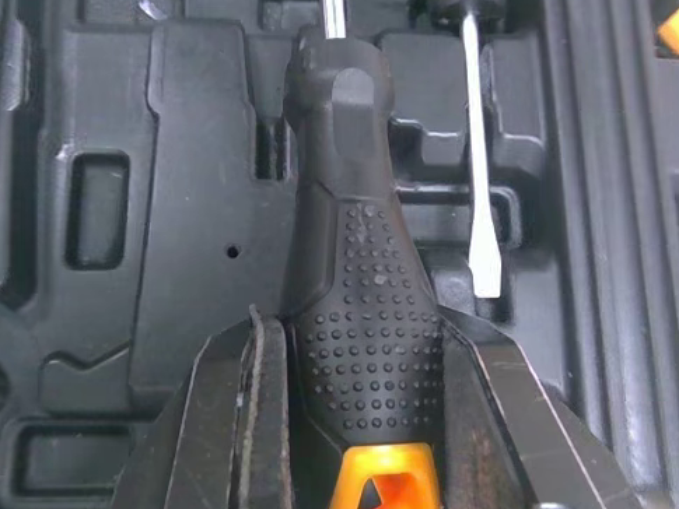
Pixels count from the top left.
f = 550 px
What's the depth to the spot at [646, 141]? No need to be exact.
14 centimetres.
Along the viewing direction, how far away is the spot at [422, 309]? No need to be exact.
Looks like 8 centimetres.
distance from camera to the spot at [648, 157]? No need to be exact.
Looks like 14 centimetres.
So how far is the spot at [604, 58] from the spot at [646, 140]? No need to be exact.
About 2 centimetres, straight-line.
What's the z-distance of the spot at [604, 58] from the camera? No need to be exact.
Depth: 14 centimetres.
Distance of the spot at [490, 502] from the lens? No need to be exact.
6 centimetres, roughly.
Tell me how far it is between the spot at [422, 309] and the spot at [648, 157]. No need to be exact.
They're about 9 centimetres apart.
